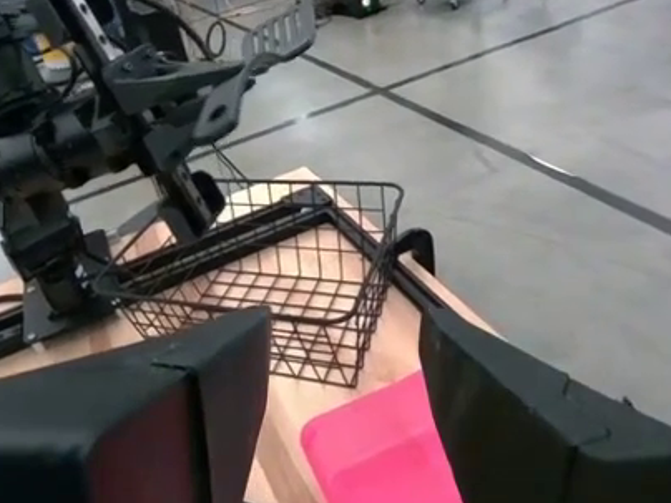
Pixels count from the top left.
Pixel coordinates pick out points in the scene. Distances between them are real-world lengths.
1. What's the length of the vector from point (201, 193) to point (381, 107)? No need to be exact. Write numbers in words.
Two hundred ninety-seven centimetres
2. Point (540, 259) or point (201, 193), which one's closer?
Point (201, 193)
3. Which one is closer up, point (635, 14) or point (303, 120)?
Point (303, 120)
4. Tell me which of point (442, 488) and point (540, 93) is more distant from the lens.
Point (540, 93)
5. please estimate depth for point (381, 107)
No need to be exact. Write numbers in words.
Three hundred twenty-two centimetres
